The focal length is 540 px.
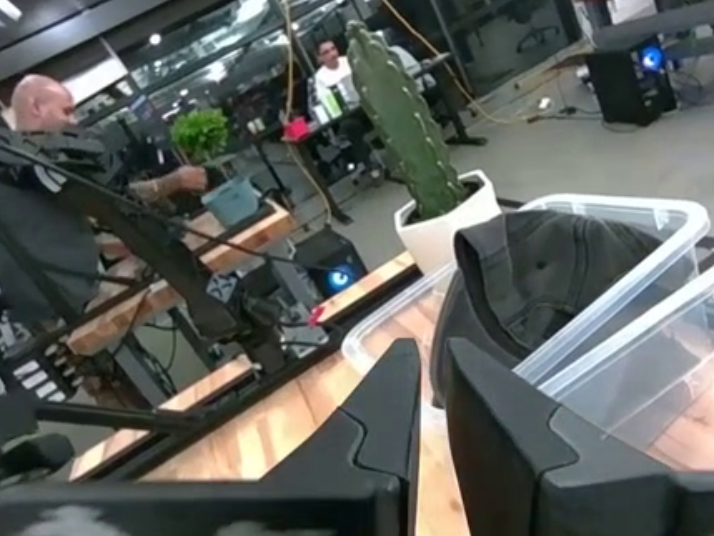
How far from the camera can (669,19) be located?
3.12 metres

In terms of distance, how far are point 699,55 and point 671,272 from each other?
12.193 feet

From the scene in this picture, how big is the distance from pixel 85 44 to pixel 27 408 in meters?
5.21

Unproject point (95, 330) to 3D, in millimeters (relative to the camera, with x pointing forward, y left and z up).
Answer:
(1673, 787, -189)

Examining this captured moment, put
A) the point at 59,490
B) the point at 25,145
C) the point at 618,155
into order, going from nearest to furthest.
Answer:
1. the point at 59,490
2. the point at 25,145
3. the point at 618,155

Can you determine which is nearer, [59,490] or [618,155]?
[59,490]

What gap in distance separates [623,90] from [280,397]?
3.39 metres

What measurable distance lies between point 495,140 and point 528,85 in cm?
115.9

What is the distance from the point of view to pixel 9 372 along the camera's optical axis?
5.655ft

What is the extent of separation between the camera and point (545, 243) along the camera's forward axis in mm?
478

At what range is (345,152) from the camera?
4806mm

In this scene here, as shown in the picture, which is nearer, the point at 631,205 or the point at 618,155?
the point at 631,205

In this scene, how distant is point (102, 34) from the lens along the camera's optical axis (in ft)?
15.51

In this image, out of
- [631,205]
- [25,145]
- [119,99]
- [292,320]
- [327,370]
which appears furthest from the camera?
[119,99]

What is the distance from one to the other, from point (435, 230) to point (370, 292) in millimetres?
248

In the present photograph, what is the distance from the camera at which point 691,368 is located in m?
0.35

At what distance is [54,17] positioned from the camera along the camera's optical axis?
4636 mm

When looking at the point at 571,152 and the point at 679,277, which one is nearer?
the point at 679,277

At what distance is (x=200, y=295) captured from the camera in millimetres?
698

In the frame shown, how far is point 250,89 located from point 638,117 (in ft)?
10.46

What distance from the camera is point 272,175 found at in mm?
4762

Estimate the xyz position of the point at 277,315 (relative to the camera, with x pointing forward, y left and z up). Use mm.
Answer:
(779, 112, -68)

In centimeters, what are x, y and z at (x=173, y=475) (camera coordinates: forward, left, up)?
(70.7, 23.5, -26.8)
